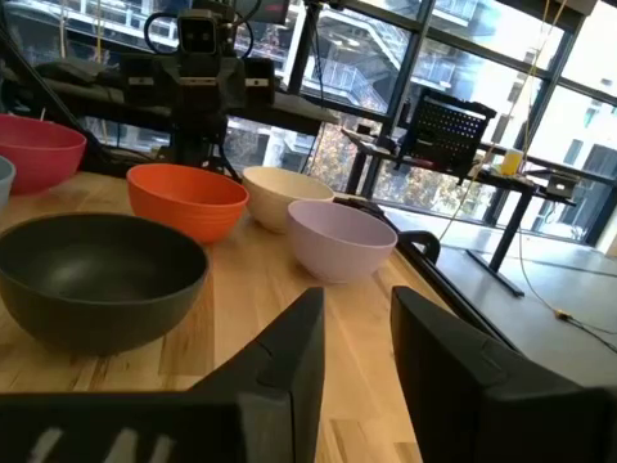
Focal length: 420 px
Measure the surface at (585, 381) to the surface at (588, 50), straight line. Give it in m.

3.30 meters.

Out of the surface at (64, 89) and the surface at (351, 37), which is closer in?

The surface at (64, 89).

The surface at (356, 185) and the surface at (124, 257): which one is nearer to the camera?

The surface at (124, 257).

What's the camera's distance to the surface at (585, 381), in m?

2.25 meters.

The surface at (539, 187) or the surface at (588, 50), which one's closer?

The surface at (539, 187).

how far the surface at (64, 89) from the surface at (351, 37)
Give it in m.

2.82 meters.

